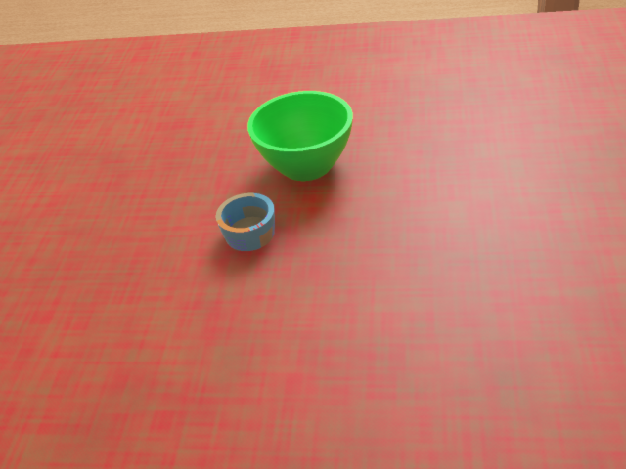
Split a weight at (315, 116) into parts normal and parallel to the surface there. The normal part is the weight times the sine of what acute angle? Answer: ~23°
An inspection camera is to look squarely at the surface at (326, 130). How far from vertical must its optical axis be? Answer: ~61°
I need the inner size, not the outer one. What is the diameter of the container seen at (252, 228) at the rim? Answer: ~1.6 in
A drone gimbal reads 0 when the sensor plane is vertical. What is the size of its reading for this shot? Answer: ~42°
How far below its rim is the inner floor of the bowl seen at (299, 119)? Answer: ~1.9 in
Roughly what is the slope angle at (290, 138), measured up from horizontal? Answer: ~58°
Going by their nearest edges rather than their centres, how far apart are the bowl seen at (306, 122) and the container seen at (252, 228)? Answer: ~1.4 in
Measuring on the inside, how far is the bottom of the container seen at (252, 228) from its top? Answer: ~0.8 in
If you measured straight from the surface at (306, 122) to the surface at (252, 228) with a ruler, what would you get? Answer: ~6.0 in
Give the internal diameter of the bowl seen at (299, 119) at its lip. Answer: ~3.4 in
